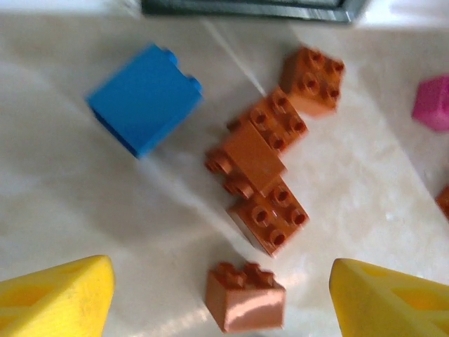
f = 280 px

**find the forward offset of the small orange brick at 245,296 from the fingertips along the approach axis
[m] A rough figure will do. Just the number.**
0.02

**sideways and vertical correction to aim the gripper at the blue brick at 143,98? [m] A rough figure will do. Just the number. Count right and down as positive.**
[-0.03, -0.05]

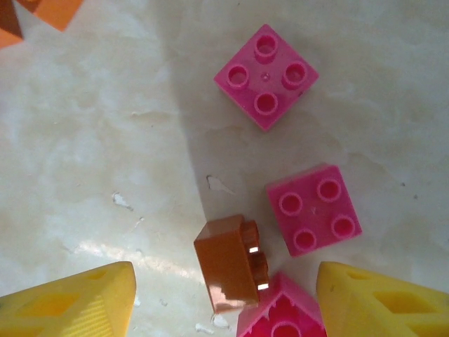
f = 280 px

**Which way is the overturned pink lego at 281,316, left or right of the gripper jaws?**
right

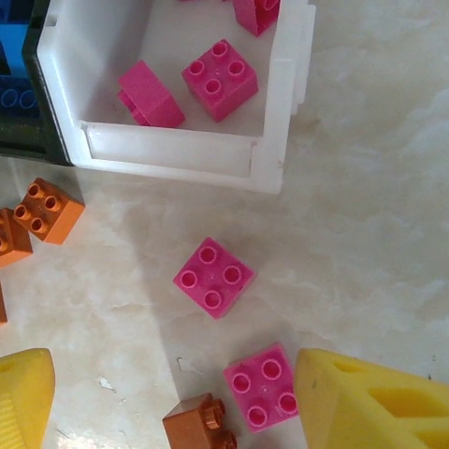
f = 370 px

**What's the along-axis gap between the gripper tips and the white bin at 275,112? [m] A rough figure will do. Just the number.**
0.09

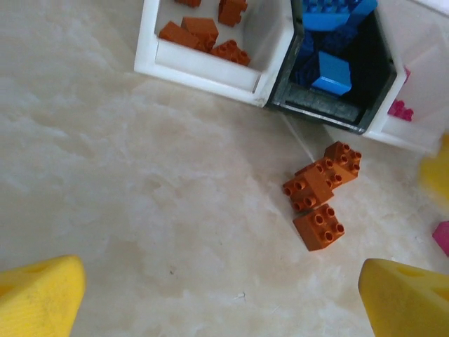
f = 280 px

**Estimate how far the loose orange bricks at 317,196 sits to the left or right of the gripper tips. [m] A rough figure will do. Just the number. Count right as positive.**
0.08

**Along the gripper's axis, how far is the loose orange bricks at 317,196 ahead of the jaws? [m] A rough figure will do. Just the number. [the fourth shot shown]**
0.13

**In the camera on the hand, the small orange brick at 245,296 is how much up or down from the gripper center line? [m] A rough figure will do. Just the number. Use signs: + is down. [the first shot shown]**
0.04

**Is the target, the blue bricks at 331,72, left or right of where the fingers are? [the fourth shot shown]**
right

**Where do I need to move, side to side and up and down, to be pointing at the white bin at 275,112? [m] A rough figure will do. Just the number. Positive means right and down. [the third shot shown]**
[0.04, -0.05]

